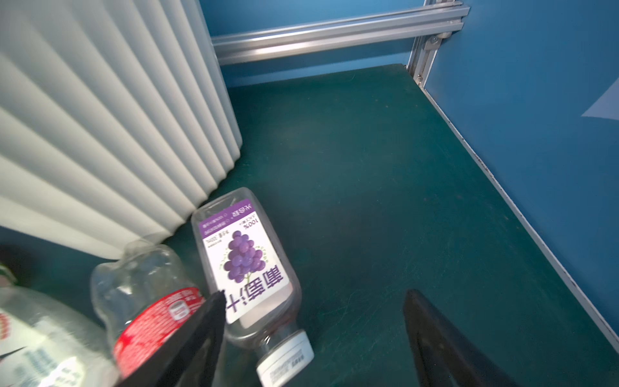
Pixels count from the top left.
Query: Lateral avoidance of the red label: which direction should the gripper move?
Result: right
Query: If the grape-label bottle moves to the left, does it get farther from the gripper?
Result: yes
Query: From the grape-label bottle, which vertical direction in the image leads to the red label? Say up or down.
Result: down
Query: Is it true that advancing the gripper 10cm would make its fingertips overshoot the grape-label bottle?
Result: yes
